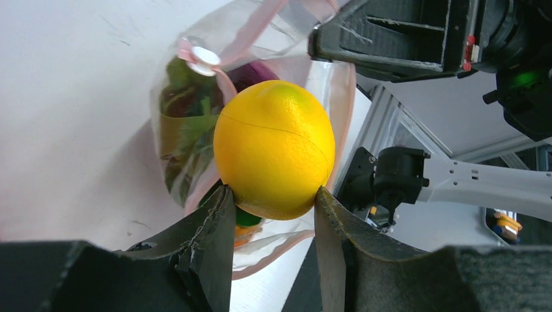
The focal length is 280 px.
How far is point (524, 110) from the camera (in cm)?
22.1
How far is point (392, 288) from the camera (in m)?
0.050
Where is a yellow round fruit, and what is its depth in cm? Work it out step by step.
Pixel: (275, 141)
Edges: (274, 80), (274, 218)
Apparent size = 218 - 80 = 138 px
True size ≈ 6.5 cm
Distance from the camera = focal length * true size / apparent size = 280 * 6.5 / 138 = 13.2 cm
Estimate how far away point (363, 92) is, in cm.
68.6
